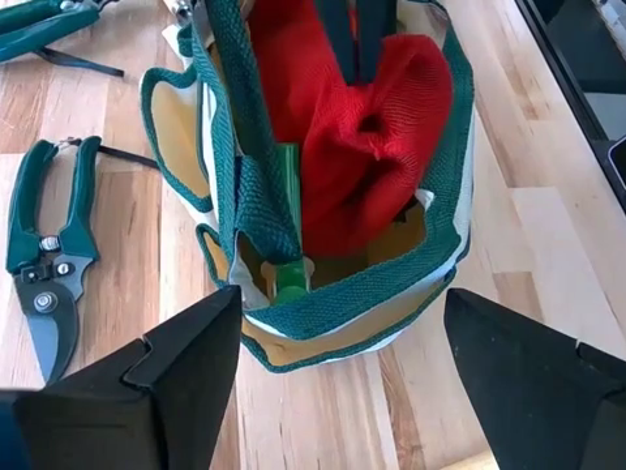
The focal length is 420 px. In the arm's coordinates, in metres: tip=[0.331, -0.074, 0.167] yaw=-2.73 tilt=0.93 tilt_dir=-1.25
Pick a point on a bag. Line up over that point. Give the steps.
Bag: pixel (373, 287)
Spot straight below the gripper: (290, 422)
Gap right in the image: about 0.016 m
Gap up in the image: about 0.020 m
Image right, in the arm's axes = (cos(yaw), sin(yaw)) = (cos(-2.73), sin(-2.73)) = (-0.916, -0.400)
Image up, in the arm's axes = (-sin(yaw), cos(yaw)) = (0.400, -0.916)
Move = gap right * image right + gap up * image up = 0.016 * (-0.916, -0.400) + 0.020 * (0.400, -0.916) = (-0.007, -0.025) m
Target = tip + move = (0.331, -0.074) + (-0.007, -0.025) = (0.324, -0.099) m
Distance to move = sqrt((-0.007)^2 + (-0.025)^2) = 0.026 m
Already lined up (within 0.02 m)? 0.026 >= 0.02, so no
